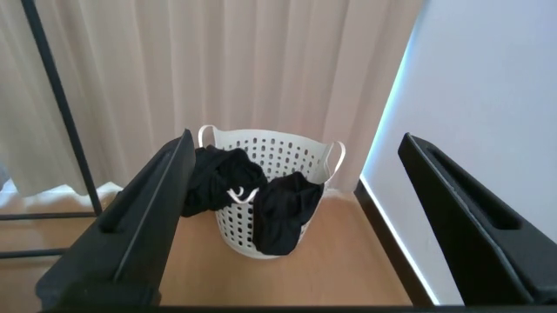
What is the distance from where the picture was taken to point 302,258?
1.02 meters

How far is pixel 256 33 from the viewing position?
0.88 meters

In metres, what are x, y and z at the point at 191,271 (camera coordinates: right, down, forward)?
(-0.276, 0.371, 0.924)

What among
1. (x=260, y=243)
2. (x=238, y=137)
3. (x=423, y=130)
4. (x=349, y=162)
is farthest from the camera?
(x=349, y=162)

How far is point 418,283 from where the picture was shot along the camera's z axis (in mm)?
908

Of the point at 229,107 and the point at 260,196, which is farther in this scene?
the point at 229,107

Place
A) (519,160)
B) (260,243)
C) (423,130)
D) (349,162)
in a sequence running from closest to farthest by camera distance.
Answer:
(519,160), (260,243), (423,130), (349,162)

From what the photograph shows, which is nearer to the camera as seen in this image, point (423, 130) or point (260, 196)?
point (260, 196)

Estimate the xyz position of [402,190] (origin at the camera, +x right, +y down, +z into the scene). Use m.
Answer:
(0.447, 0.118, 1.014)

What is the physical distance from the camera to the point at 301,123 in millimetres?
1091

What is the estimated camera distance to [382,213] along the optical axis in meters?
1.12

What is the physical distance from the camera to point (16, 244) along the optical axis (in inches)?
36.70

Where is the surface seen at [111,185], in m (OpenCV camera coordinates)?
(-0.686, 0.116, 1.177)

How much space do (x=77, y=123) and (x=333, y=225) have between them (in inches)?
40.26

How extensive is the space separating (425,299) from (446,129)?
0.52 m

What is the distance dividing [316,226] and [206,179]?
55.1cm

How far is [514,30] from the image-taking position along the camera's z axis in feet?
2.08

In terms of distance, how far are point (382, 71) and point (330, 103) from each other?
0.21 metres

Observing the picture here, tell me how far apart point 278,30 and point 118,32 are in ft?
1.57

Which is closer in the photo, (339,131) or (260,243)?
(260,243)

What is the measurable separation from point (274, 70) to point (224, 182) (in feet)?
1.37

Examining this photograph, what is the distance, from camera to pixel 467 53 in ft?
2.47

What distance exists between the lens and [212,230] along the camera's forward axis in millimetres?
1071
